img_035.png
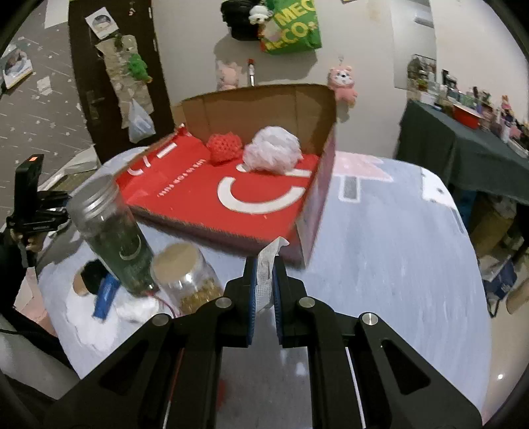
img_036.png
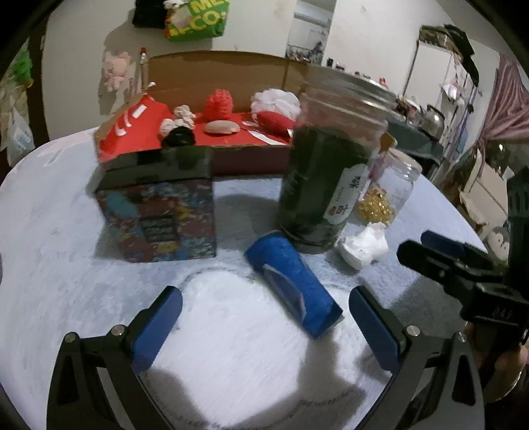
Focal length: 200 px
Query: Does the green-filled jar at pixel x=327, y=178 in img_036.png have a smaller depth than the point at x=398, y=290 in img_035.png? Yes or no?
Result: yes
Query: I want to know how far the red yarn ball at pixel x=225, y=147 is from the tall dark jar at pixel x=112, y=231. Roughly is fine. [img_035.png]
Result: 0.27 m
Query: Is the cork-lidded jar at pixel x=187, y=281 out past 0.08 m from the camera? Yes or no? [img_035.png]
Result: yes
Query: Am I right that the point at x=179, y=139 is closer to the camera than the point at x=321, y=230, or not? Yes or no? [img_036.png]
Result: no
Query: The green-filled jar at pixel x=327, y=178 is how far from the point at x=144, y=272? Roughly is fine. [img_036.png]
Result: 0.13 m
